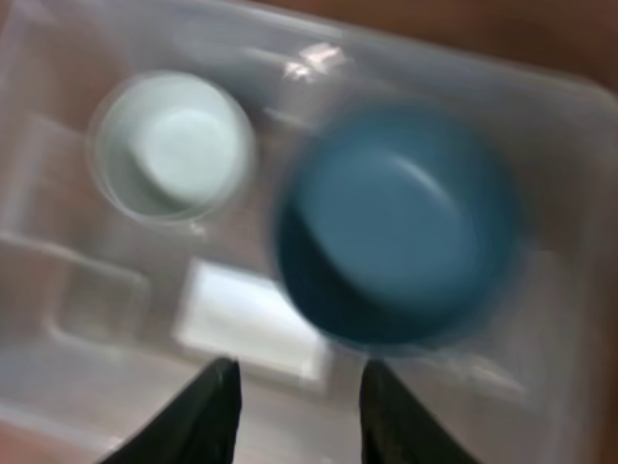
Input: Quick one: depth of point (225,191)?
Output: Approximately 374 millimeters
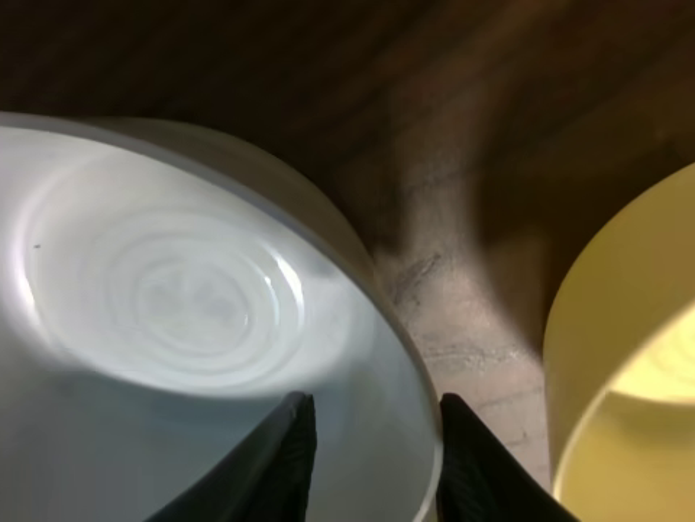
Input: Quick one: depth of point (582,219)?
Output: Approximately 108 millimeters
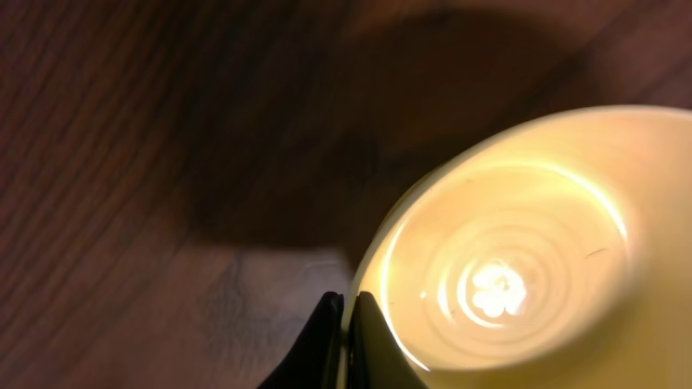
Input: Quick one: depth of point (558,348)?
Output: Approximately 129 millimeters
